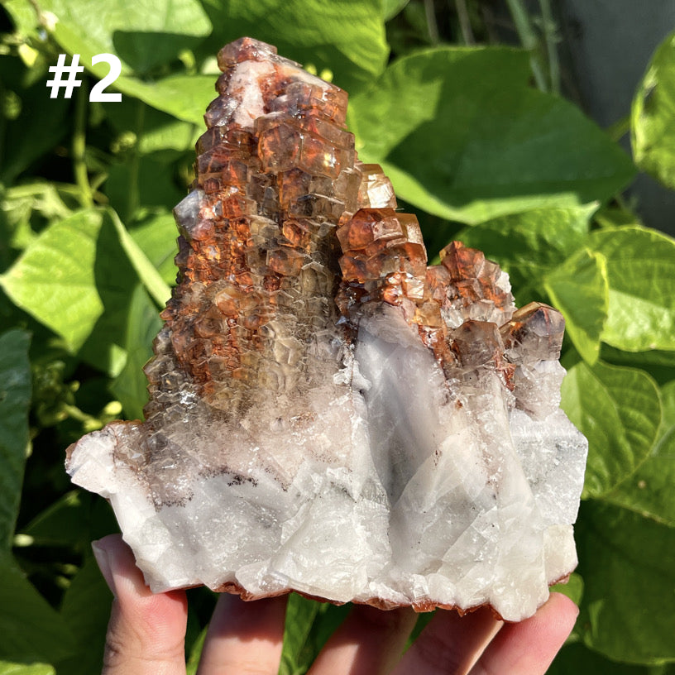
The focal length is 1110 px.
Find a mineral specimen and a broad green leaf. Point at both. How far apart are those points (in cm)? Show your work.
Mineral specimen: pixel (336, 385), depth ≈ 22.7 cm
Broad green leaf: pixel (481, 136), depth ≈ 32.2 cm
Offset across the image ≈ 8.0 cm
Depth offset = 32.2 - 22.7 = 9.5 cm
Straight-line distance = sqrt(offset across the image^2 + depth offset^2) = sqrt(8.0^2 + 9.5^2) = 12.4 cm
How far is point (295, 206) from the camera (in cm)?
22.7
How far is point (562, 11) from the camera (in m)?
0.393
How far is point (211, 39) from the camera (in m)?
0.310
